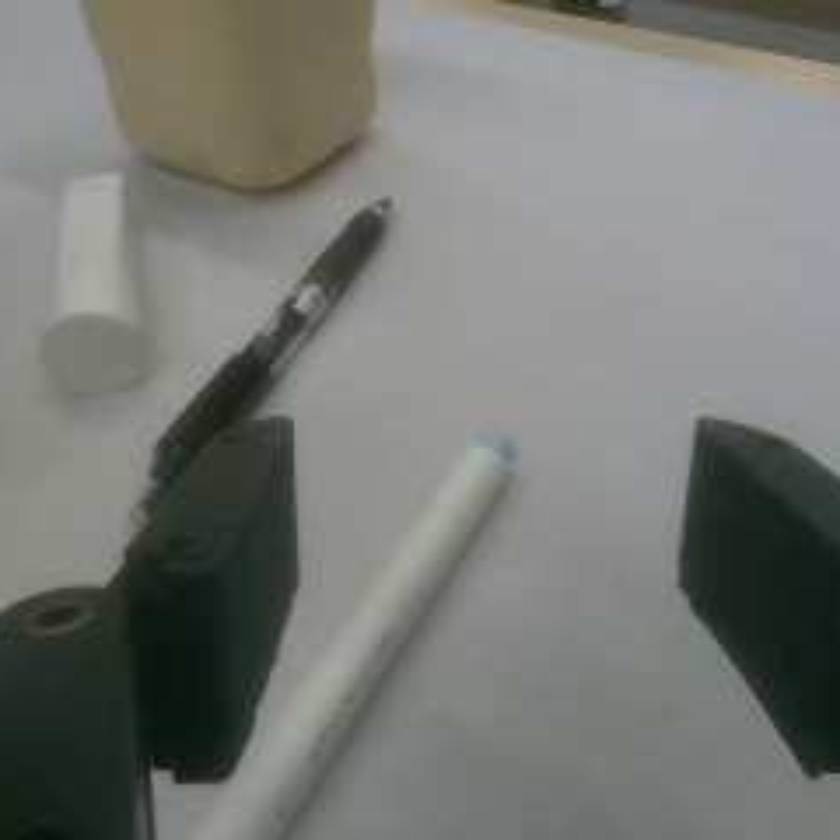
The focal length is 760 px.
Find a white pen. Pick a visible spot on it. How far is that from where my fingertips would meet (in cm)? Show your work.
Where the fingertips would meet: at (482, 464), depth ≈ 11.2 cm
White pen: at (383, 631), depth ≈ 15.1 cm
Forward = object depth - fingertip depth = 15.1 - 11.2 = 3.9 cm
Right of the fingertips ≈ -1.7 cm
Down from the fingertips ≈ 3.5 cm
Total distance = √(forward² + right² + down²) = √(3.9² + (-1.7)² + 3.5²) = 5.5 cm
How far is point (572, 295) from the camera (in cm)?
24.1
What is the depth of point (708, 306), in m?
0.237
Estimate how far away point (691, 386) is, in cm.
21.2
